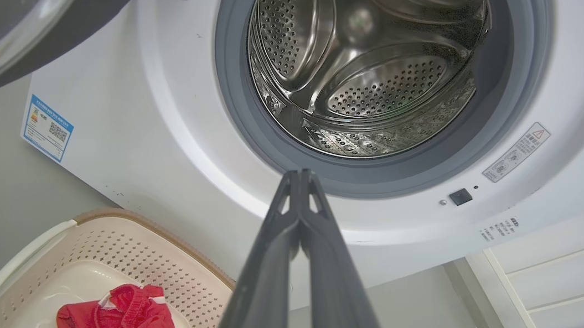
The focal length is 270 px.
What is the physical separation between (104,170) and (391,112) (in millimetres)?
639

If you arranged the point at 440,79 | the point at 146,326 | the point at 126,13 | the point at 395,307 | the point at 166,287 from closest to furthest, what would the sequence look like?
1. the point at 126,13
2. the point at 146,326
3. the point at 166,287
4. the point at 440,79
5. the point at 395,307

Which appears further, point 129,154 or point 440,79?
point 440,79

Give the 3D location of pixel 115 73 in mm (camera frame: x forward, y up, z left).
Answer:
(337, 109, 214)

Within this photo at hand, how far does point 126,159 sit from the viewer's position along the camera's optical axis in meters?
0.42

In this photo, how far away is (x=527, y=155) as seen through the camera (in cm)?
30.3

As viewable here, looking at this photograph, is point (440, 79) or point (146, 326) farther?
point (440, 79)

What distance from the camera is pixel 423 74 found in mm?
642

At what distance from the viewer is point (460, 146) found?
321 mm

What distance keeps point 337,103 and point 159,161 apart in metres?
0.47

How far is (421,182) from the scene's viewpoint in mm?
355

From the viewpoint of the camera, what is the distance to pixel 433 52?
60.7 centimetres

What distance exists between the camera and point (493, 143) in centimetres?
30.5

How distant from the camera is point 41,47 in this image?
0.736 ft

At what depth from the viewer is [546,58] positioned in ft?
0.80

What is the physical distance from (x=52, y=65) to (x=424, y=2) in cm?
64.1

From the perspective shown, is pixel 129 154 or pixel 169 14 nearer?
pixel 169 14

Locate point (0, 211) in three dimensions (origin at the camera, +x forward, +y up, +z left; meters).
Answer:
(0.410, -0.071, 0.437)

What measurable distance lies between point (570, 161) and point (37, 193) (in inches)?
29.37

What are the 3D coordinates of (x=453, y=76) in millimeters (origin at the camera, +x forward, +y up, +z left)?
(634, 211, -385)

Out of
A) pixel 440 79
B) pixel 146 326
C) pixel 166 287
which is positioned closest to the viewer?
pixel 146 326

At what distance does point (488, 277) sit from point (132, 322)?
6.717ft

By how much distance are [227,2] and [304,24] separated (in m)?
0.39
